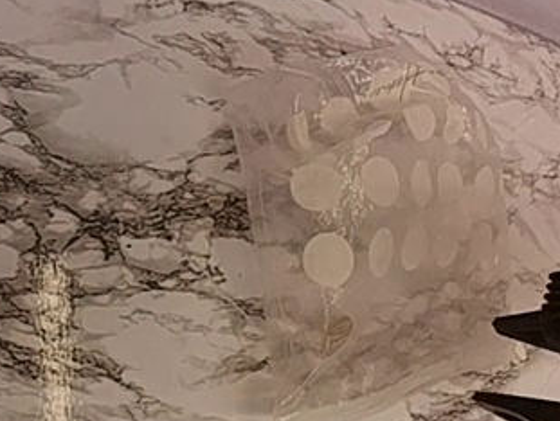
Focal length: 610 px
From the look of it, the zipper at (388,391) is 39.7cm from the camera.
The surface at (418,402) appears at a camera distance of 40.6cm.
The distance between the lens and the surface at (168,328) is 34.2cm.
The Euclidean distance from the surface at (389,116) to the zipper at (388,391) measures 18.3cm.
The camera sees the surface at (289,13) at a depth of 51.7cm.
Relative to the camera, the surface at (281,337) sits at a depth of 37.5cm.
The real-world distance between the surface at (168,328) and the surface at (298,342) is approximately 8.6cm.
The surface at (418,402) and the surface at (31,2) are 39.5cm apart.
